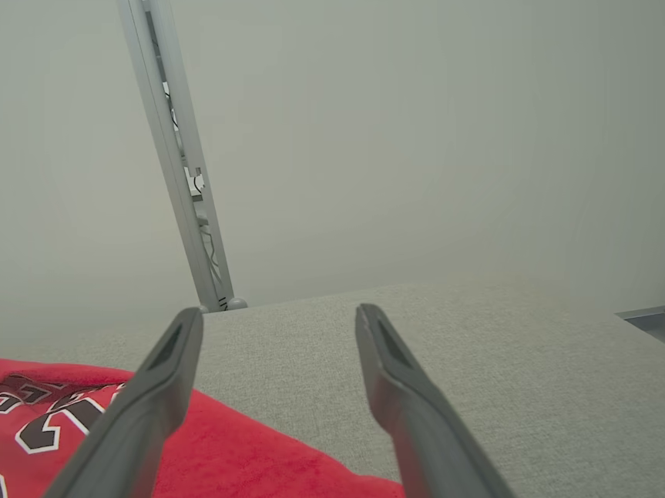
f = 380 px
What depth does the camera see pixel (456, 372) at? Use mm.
It's 307 millimeters away.
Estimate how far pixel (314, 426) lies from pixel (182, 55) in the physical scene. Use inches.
Around 22.5 inches, point to point.
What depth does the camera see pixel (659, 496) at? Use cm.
Around 20.6 centimeters.
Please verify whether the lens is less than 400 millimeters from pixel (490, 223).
no
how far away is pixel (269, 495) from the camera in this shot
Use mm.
The depth is 194 millimeters.
